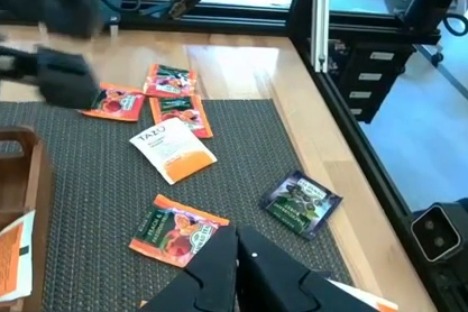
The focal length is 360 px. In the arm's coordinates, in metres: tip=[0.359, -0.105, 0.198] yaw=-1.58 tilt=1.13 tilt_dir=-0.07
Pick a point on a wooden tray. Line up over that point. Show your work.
Wooden tray: pixel (17, 171)
Where the gripper would land: below the picture
Error right in the picture ≈ -0.168 m
Error up in the picture ≈ 0.189 m
Picture right, in the arm's axes = (cos(yaw), sin(yaw)) = (cos(-1.58), sin(-1.58)) = (-0.009, -1.000)
Picture up, in the arm's axes = (-sin(yaw), cos(yaw)) = (1.000, -0.009)
Move = error right × picture right + error up × picture up = -0.168 × (-0.009, -1.000) + 0.189 × (1.000, -0.009) = (0.191, 0.166) m
Goal = tip + move = (0.359, -0.105) + (0.191, 0.166) = (0.550, 0.061) m
Distance to move = √(0.191² + 0.166²) = 0.253 m
Lined up to begin with (within 0.02 m)? 0.253 ≥ 0.02, so no
